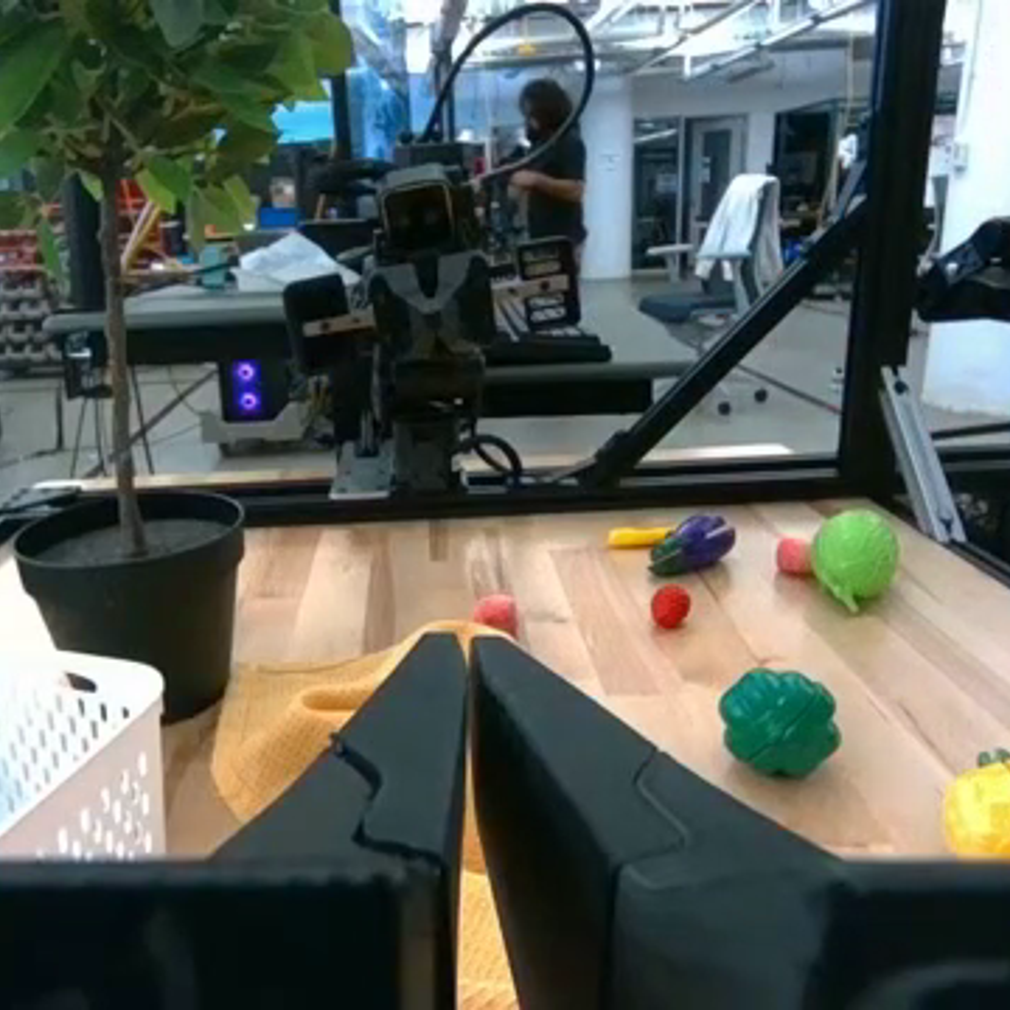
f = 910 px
Measured from the camera, the closer of the green fruit near <857, 542> and the black pot near <133, 607> is the black pot.
The physical width of the green fruit near <857, 542> comes out to 5.5 cm.
